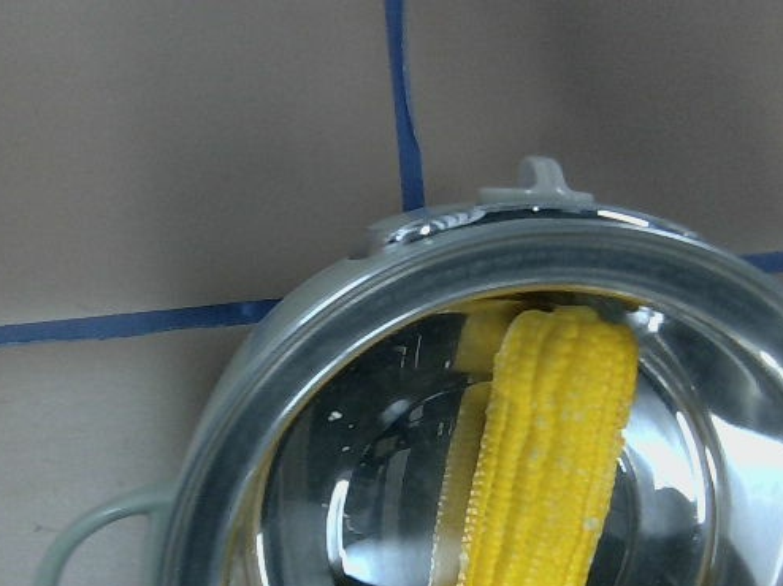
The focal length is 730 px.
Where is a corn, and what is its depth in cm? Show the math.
Location: (566, 365)
Edges: (464, 522), (595, 546)
Apparent size = √((595 − 464)² + (546 − 522)²) = 133 px
Physical size ≈ 4.5 cm
Distance = focal length × physical size / apparent size = 730 × 4.5 / 133 = 24.7 cm
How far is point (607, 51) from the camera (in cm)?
33.3
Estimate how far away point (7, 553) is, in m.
0.328
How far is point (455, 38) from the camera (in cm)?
32.4
